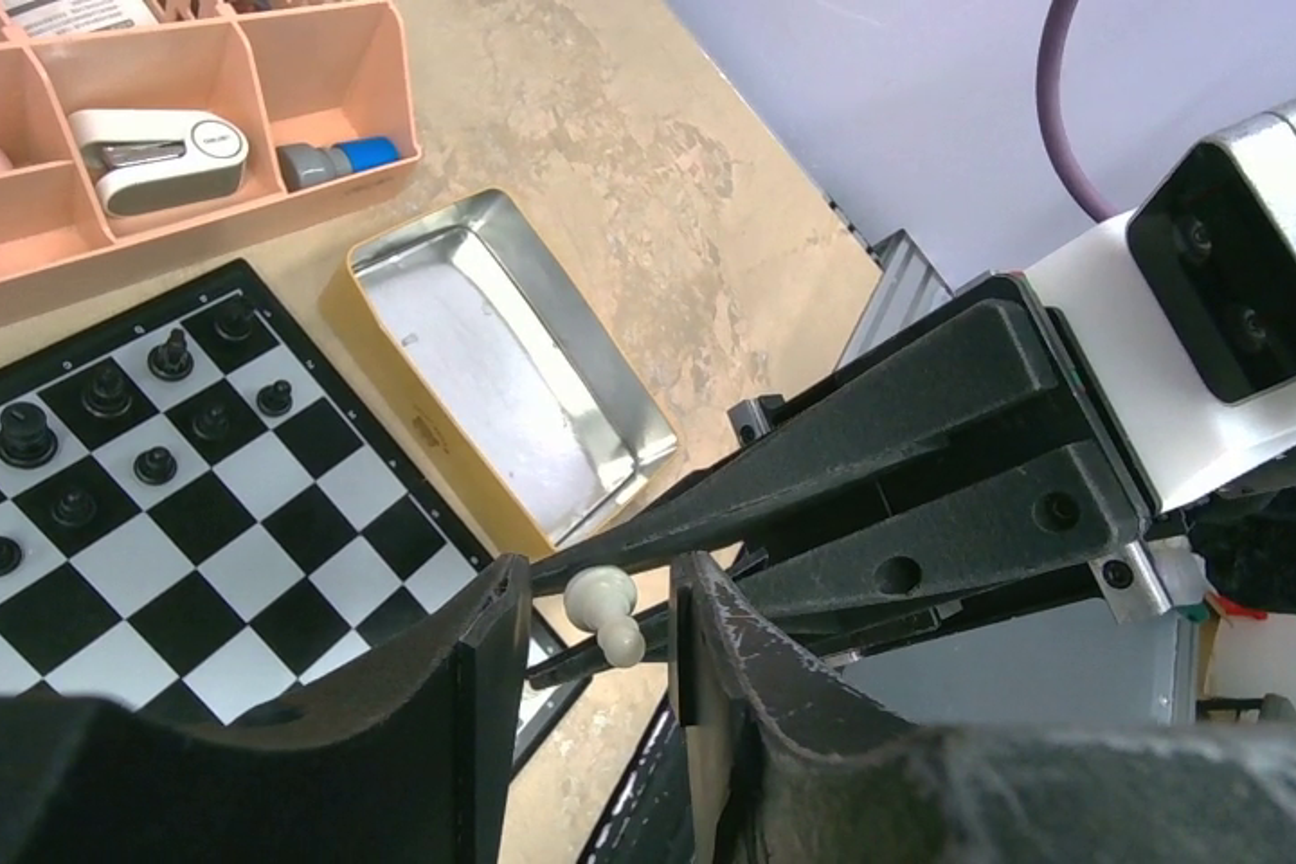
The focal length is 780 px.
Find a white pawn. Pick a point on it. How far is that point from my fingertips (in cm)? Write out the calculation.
Where the fingertips would meet: at (610, 570), depth ≈ 14.8 cm
White pawn: at (598, 593), depth ≈ 16.3 cm
Forward = object depth - fingertip depth = 16.3 - 14.8 = 1.5 cm
Right of the fingertips ≈ -0.3 cm
Down from the fingertips ≈ 0.7 cm
Straight-line distance = √(forward² + right² + down²) = √(1.5² + (-0.3)² + 0.7²) = 1.7 cm
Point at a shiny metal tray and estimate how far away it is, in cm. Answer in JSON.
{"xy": [483, 310], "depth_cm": 46.4}
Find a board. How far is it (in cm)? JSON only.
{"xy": [243, 571], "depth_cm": 33.8}
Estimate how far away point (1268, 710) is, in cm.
191.8
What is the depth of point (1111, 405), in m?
0.16
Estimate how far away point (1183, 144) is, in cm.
60.1
